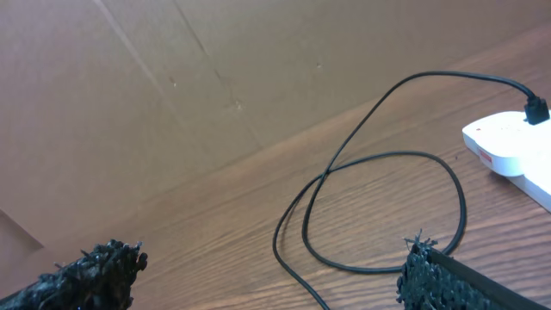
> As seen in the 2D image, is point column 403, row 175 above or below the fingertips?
above
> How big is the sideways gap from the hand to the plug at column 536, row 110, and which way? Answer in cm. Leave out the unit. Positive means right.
22.4
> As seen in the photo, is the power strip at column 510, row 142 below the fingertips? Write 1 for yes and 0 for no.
0
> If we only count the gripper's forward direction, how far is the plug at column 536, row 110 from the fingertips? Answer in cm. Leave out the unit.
16.0
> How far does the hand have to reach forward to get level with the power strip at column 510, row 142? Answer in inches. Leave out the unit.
6.4
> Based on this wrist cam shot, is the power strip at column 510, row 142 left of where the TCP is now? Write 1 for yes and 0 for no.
0
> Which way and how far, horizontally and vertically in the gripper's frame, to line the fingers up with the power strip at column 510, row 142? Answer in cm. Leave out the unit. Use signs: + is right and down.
(21.4, 2.3)
